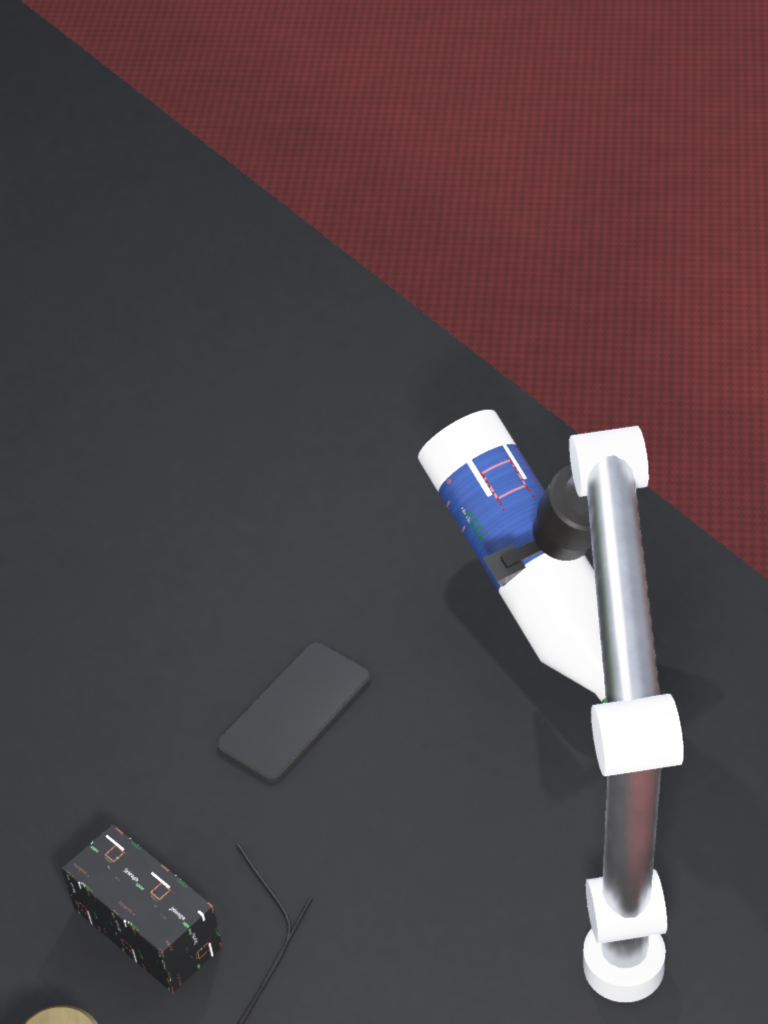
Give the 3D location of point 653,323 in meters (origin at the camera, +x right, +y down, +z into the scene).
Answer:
(0.436, -0.305, 3.503)

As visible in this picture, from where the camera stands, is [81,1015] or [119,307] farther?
[119,307]

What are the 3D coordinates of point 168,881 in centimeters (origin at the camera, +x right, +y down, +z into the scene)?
(-18.8, 32.3, 189.1)

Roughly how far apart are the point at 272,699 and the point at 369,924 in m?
0.27

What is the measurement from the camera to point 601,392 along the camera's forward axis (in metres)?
3.41

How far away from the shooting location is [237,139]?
3.90 meters

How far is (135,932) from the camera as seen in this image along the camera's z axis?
186.4cm

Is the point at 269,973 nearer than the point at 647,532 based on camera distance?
Yes

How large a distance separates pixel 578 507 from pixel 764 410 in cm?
152.7

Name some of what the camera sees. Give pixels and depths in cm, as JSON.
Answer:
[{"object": "phone", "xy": [293, 711], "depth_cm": 208.4}]

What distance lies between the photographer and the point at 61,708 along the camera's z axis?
2.12 m

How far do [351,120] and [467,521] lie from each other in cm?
199.2

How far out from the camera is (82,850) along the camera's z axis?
6.295 ft

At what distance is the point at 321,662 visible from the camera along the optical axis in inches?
83.53

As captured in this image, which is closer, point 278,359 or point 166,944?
point 166,944

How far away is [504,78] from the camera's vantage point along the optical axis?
396.5 centimetres

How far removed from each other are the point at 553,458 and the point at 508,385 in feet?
0.40

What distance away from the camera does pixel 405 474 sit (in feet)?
7.53
